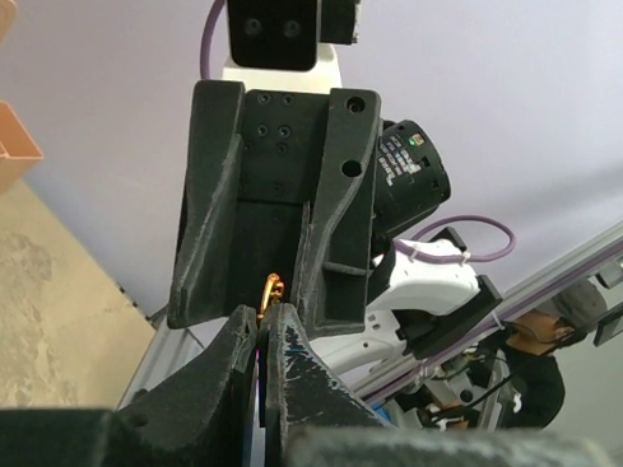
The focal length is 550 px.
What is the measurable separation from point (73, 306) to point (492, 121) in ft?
2.008

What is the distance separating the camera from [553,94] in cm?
75.3

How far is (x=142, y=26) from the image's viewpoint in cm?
72.0

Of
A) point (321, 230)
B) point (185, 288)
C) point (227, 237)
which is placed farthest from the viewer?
point (227, 237)

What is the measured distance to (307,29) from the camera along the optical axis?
249 millimetres

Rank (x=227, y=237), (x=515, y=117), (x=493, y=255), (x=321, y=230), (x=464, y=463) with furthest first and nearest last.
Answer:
(x=493, y=255), (x=515, y=117), (x=227, y=237), (x=321, y=230), (x=464, y=463)

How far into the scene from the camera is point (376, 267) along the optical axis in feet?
1.285

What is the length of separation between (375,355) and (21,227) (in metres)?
0.469

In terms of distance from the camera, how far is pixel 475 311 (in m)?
0.548

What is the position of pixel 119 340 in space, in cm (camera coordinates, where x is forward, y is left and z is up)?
(72.5, 25.7, -14.3)

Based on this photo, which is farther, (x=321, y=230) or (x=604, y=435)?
(x=604, y=435)

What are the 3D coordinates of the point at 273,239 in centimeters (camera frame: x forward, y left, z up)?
(23.6, 1.7, -0.3)

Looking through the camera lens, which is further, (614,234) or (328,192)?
(614,234)

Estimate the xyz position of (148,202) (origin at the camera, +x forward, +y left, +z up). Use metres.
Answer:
(0.810, 0.244, 0.046)

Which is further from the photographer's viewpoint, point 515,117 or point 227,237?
point 515,117

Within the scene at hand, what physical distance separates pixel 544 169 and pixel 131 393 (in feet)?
2.100

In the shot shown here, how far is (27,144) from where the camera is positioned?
0.646 m

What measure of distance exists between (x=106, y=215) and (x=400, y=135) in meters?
0.616

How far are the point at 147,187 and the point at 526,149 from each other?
55.1 centimetres

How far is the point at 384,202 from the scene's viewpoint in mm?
315

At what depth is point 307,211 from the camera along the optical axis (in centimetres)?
22.2

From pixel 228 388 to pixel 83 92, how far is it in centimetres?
76.2

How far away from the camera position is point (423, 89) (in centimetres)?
74.9
